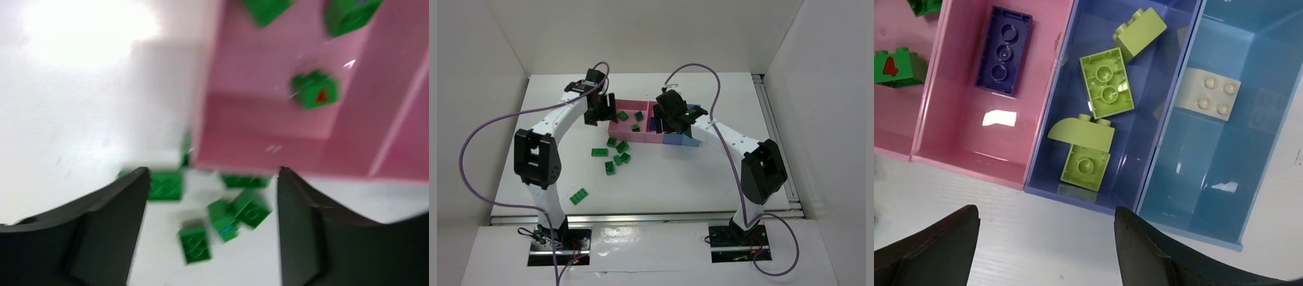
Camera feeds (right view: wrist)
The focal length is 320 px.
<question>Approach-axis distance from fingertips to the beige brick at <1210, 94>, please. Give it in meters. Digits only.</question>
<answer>0.123</answer>
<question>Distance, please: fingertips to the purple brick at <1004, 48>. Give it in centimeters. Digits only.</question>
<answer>15.7</answer>
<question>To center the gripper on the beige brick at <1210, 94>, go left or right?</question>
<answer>right</answer>
